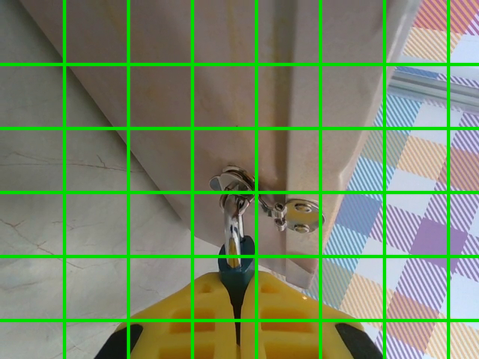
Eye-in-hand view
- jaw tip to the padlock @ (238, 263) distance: 13 mm
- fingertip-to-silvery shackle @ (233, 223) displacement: Left 1 mm, up 21 mm, forward 7 mm
